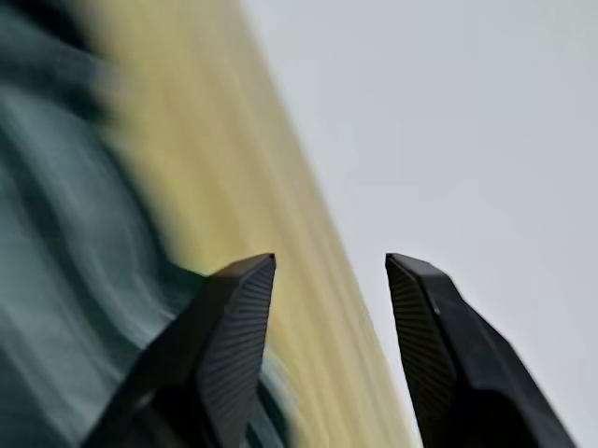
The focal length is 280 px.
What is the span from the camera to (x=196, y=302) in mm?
69

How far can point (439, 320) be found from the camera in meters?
0.06

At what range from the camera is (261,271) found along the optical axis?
0.09 m

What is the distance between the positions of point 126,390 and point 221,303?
0.02 meters

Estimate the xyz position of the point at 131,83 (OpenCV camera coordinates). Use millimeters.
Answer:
(-119, -106, 195)

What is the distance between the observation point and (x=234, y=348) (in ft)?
0.22

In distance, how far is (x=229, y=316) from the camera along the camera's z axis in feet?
0.22

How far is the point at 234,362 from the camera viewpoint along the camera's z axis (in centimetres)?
6.7

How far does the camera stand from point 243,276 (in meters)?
0.07

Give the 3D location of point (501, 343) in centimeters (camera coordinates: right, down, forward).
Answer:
(4.1, 2.2, 5.9)

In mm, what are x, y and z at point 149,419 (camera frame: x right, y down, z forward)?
(-29, 34, 53)

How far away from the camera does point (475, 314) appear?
6.3 centimetres

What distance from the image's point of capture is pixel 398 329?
85 millimetres
